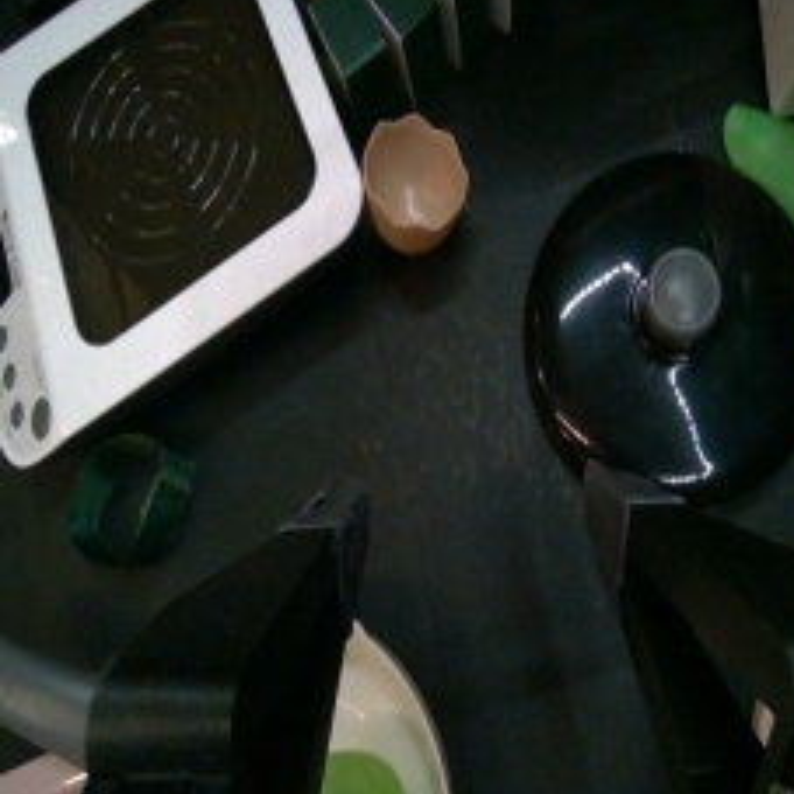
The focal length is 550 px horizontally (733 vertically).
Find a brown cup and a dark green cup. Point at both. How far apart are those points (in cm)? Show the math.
Brown cup: pixel (417, 187), depth ≈ 24.3 cm
Dark green cup: pixel (134, 501), depth ≈ 24.7 cm
Gap in the image plane ≈ 16.6 cm
Depth gap = 24.7 - 24.3 = 0.4 cm
Straight-line distance = √(gap in the image plane² + depth gap²) = √(16.6² + 0.4²) = 16.6 cm
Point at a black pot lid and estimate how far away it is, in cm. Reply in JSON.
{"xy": [683, 320], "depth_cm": 20.5}
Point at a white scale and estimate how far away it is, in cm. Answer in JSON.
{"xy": [159, 166], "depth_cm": 24.6}
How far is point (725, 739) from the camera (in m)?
0.103
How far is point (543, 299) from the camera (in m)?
0.236
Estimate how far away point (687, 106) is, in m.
0.257
